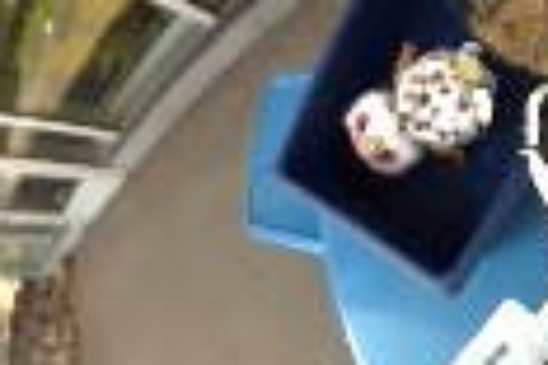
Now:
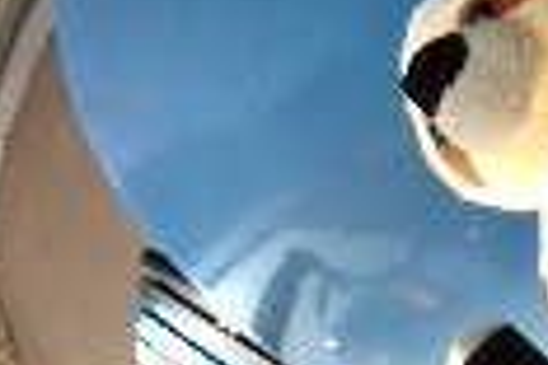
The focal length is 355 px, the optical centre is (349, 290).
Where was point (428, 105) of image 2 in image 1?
moved
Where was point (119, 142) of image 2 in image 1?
[380, 358]
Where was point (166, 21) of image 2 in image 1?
[444, 309]
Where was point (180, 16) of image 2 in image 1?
[456, 313]
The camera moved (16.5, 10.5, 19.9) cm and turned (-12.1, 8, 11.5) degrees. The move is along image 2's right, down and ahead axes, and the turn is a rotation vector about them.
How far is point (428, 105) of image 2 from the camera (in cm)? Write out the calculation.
Same point in image 1: it moved, so can't triangulate
Depth ≈ 9.0 cm
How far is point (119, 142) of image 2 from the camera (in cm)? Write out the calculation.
Same point in image 1: (380, 358)
Lens distortion: too large to triangulate
Depth ≈ 23.7 cm
